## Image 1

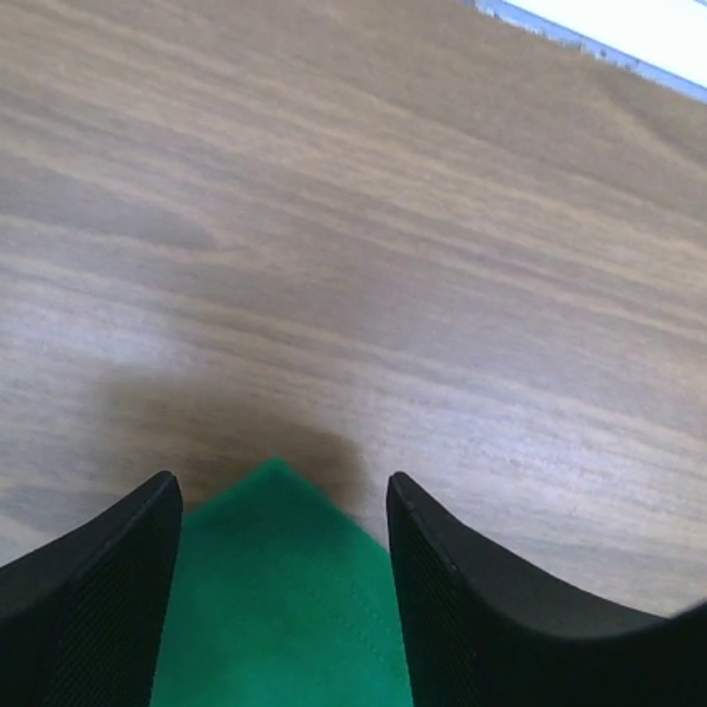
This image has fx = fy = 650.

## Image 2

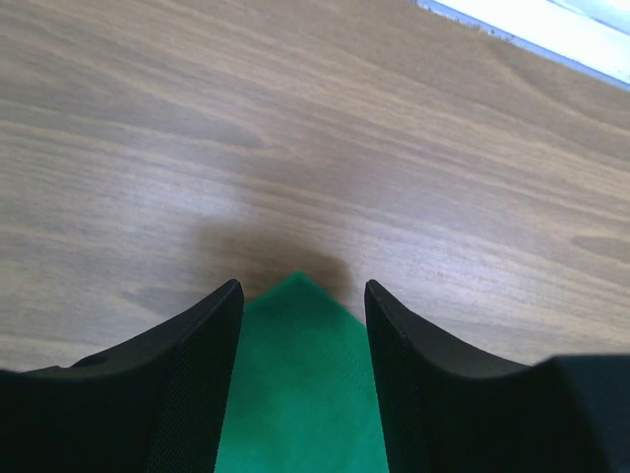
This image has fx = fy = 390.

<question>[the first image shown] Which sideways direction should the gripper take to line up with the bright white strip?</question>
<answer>right</answer>
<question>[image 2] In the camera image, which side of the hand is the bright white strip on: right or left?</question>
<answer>right</answer>
